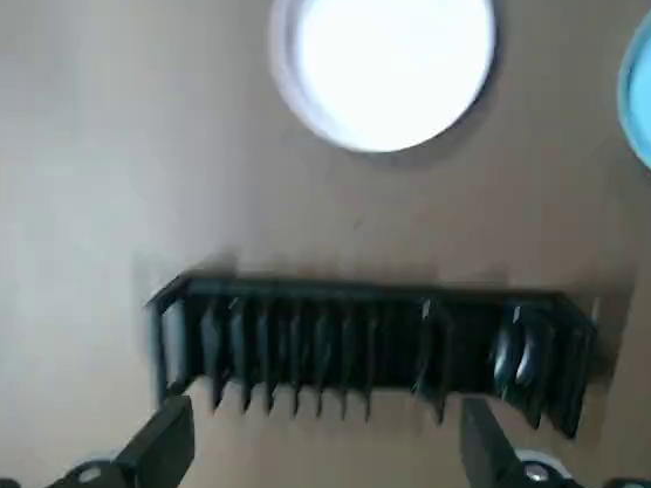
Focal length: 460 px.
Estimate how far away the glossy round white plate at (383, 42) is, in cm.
41.2
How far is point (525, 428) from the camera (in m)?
0.509
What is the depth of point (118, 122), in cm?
43.5
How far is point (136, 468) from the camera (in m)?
0.105
